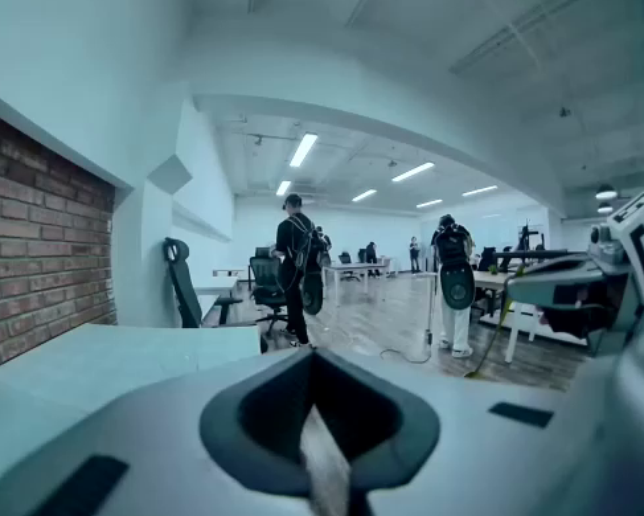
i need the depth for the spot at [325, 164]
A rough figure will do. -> 4.2 m.
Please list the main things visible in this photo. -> People, office chairs, tables, ceiling lights, bricks, gripper
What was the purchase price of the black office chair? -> The photo cannot show its price.
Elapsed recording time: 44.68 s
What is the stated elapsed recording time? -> 44.68 s
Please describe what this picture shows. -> A wide-angle view from a gripper shows a bright, open office-like room with several people standing among tables and chairs, with a section of brick on the left.
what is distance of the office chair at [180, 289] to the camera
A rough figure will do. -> 1.0 m.
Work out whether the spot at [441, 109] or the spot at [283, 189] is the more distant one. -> The spot at [283, 189].
